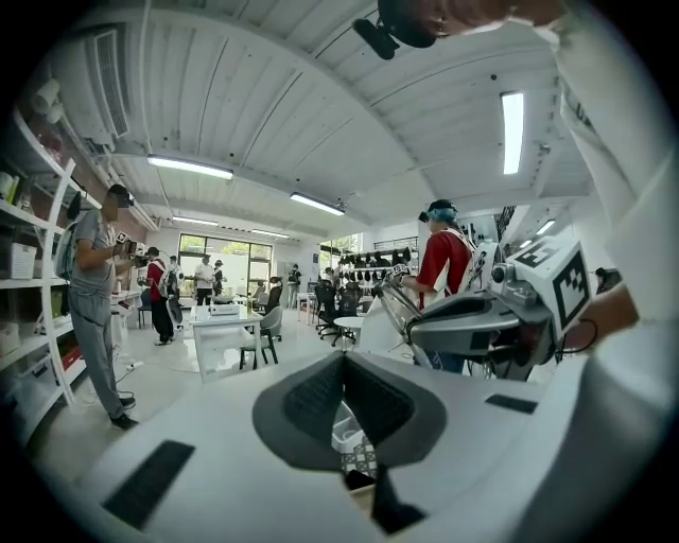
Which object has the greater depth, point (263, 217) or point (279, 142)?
Point (263, 217).
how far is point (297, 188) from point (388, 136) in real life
1.90 meters.
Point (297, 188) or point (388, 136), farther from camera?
Point (297, 188).
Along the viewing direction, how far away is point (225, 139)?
1.45 meters.
